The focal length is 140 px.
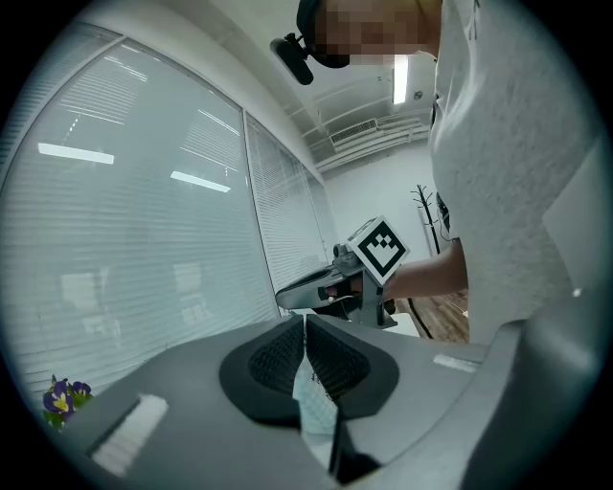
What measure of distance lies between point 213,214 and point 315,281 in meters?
0.580

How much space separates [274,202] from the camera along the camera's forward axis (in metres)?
1.006

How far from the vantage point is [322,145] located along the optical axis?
259.7 cm

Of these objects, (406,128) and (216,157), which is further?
(406,128)

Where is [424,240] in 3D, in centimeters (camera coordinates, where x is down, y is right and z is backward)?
(-4.5, 210.3, -215.5)

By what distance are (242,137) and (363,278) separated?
1152 mm

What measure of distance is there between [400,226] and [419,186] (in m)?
0.831

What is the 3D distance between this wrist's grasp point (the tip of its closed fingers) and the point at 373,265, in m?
0.094

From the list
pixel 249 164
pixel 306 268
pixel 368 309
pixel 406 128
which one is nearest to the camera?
pixel 368 309

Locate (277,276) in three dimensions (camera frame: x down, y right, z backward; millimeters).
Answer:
(191, -171, -811)

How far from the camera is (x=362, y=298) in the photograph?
0.542ft

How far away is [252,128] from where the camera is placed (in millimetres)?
956

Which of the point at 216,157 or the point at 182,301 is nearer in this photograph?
the point at 182,301

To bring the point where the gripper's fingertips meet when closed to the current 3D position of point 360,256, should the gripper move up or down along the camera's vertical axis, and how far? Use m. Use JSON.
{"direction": "up", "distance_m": 0.038}

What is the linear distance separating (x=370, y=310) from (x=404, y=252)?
9.3cm

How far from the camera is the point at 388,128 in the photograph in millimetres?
2017

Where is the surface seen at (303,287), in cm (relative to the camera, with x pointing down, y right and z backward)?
(5.9, -0.5, -18.7)

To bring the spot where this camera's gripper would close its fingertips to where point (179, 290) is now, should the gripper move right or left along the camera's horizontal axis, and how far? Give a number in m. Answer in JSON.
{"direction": "left", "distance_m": 0.421}

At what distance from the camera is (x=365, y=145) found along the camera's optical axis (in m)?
2.166

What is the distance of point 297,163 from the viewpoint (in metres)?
1.730

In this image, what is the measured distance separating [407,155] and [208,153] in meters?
3.297

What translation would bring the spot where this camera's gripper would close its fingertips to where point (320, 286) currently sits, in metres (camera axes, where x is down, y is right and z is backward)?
(0.002, 0.009, -0.068)

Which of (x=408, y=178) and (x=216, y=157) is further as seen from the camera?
(x=408, y=178)

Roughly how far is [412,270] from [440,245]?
2883mm

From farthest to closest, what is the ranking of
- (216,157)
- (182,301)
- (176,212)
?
(216,157), (176,212), (182,301)

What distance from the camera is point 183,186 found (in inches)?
17.35

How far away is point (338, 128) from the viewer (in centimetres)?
235.5
